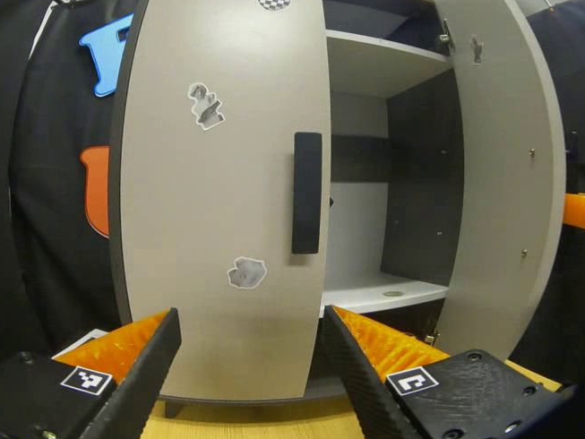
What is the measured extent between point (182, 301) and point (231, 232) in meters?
0.117

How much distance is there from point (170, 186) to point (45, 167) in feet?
1.873

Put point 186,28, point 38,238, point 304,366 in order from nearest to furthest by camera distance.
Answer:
point 186,28
point 304,366
point 38,238

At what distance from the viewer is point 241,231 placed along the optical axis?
314mm

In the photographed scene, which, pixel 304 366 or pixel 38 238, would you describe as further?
pixel 38 238

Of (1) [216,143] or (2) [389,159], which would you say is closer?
(1) [216,143]

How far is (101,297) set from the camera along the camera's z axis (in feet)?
2.001

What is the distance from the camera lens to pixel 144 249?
0.968ft

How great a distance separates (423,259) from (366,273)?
6.79 inches

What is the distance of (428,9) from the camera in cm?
33.9

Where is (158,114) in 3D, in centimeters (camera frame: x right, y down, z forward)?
(-14.7, -13.0, 27.0)

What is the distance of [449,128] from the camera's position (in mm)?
412

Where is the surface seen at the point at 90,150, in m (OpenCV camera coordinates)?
(-0.513, -0.189, 0.576)

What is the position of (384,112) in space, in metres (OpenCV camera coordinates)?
(0.228, -0.282, 0.616)

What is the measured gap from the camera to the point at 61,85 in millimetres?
521

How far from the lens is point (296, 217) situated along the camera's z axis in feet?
0.958

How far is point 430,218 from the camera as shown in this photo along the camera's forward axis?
496 mm

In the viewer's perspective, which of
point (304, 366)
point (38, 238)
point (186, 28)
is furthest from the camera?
point (38, 238)

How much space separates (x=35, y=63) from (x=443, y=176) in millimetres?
1118

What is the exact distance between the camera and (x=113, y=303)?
620mm

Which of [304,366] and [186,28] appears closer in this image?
[186,28]

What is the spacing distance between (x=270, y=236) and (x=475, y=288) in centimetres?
32.5

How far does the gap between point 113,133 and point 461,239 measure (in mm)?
512
